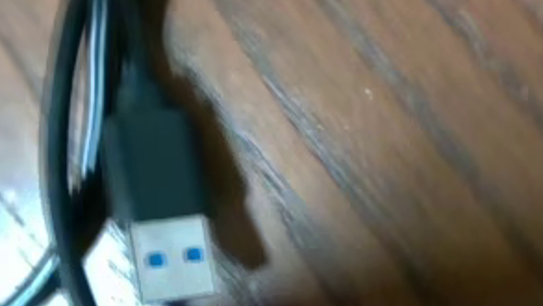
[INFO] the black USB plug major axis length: 3.6 cm
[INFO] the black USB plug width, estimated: 1.6 cm
